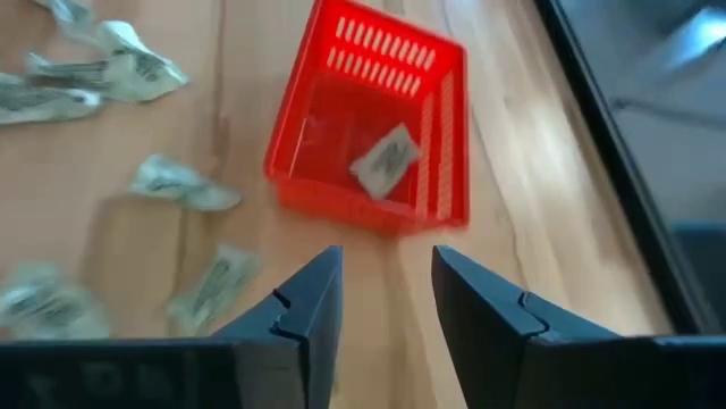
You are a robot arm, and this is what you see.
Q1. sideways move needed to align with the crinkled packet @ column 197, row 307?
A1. left by 95 mm

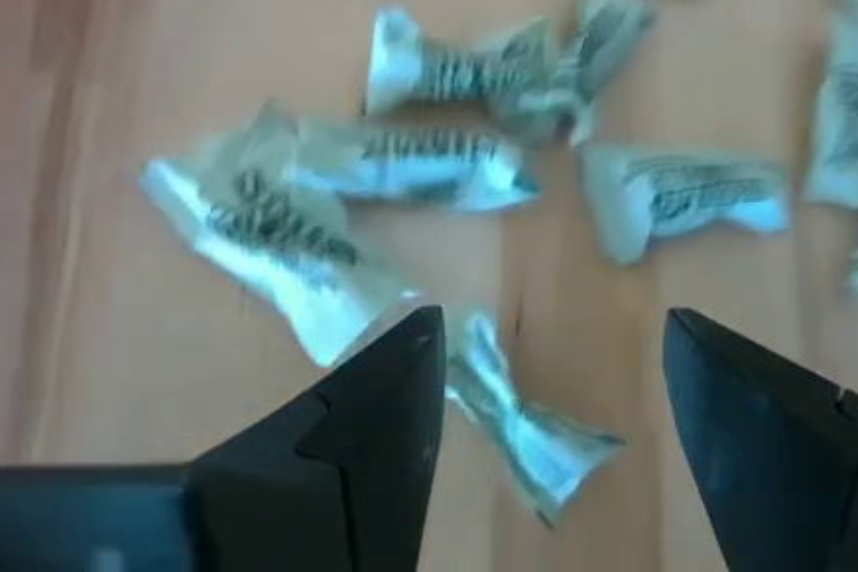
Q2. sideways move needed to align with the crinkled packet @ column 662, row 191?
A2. right by 31 mm

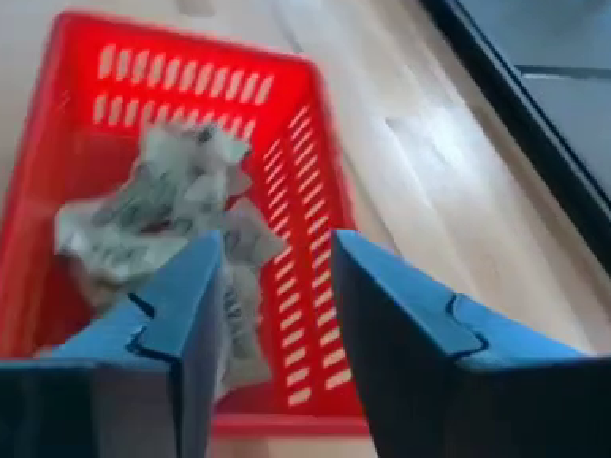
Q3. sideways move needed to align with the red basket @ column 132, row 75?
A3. left by 57 mm

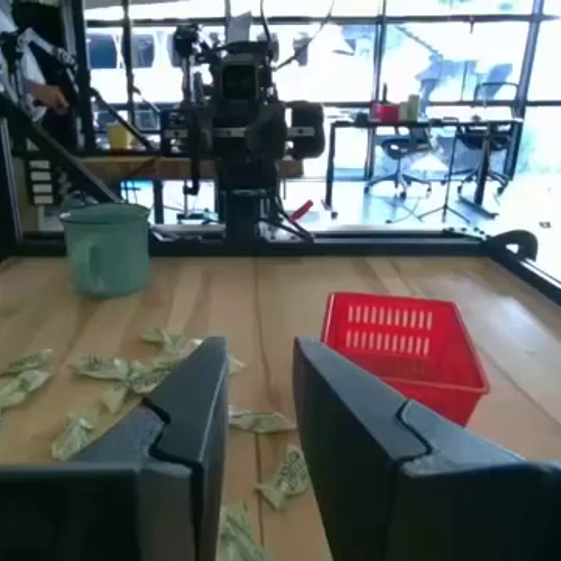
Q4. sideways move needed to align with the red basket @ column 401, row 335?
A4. right by 154 mm

